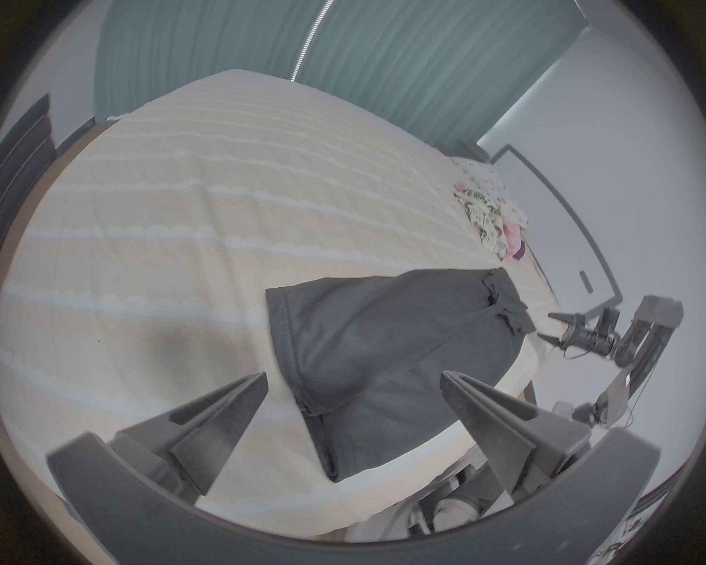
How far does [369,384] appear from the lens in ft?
0.503

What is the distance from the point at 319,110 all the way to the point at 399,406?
78.4 centimetres

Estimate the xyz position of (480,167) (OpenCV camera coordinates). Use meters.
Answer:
(1.002, -0.899, 1.176)

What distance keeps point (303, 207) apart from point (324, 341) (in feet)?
0.570

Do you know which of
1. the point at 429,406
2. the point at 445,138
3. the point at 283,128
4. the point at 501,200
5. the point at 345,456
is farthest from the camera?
the point at 445,138

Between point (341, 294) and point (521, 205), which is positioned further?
point (521, 205)

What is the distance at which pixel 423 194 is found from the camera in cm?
47.3

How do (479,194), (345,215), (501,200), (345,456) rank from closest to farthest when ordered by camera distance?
(345,456) < (345,215) < (479,194) < (501,200)

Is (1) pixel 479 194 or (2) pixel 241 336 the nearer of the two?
(2) pixel 241 336

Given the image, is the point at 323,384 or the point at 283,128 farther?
the point at 283,128

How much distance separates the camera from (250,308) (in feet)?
0.496

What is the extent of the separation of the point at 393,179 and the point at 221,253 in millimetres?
409

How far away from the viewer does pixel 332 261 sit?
216mm

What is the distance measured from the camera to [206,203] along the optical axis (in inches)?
6.73

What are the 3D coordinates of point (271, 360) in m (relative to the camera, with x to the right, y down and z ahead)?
(-0.065, 0.062, 0.140)

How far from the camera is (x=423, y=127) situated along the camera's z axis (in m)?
1.297

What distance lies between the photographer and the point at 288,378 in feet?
0.439

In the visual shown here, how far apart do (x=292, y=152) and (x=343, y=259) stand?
0.236 m

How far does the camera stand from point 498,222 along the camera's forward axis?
56.2 cm

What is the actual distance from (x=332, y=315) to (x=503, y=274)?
1.605ft

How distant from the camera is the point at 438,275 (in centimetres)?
29.1

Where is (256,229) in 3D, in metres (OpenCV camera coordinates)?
(-0.104, -0.058, 0.188)

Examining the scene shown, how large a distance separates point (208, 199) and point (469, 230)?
62.6cm
